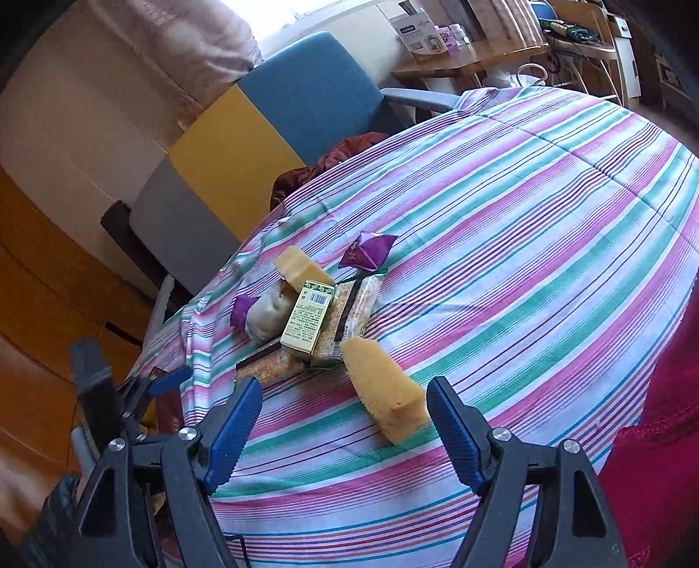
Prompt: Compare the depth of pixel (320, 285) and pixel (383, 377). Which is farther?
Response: pixel (320, 285)

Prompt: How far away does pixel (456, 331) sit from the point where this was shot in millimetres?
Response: 204

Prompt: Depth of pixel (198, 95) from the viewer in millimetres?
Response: 694

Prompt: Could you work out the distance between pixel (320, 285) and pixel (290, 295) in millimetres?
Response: 45

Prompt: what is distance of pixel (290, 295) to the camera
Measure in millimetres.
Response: 293

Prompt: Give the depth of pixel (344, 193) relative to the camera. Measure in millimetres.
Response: 412

